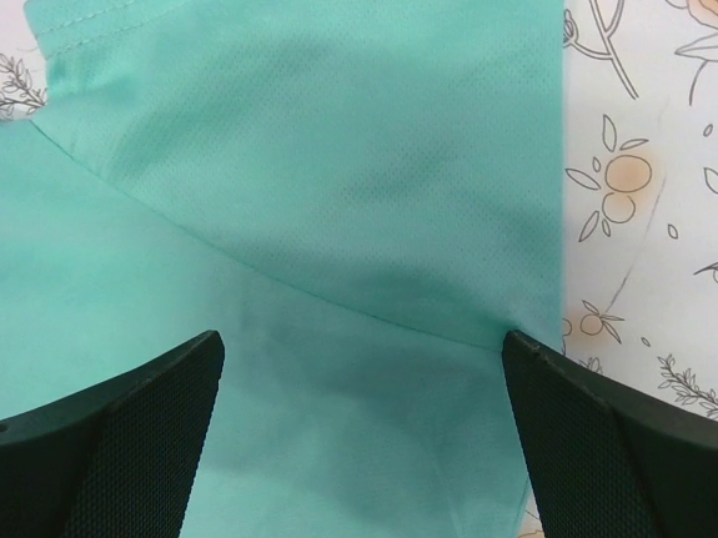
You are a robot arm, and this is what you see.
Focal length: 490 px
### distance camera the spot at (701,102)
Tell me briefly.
The distance from the camera to the spot at (701,102) is 13.6cm.

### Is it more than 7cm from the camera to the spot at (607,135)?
yes

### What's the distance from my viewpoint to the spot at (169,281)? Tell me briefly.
From where the picture was taken, the spot at (169,281) is about 17.0cm away.

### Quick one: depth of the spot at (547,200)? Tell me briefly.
The camera is separated from the spot at (547,200) by 14.7cm.

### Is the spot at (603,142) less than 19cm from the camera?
yes

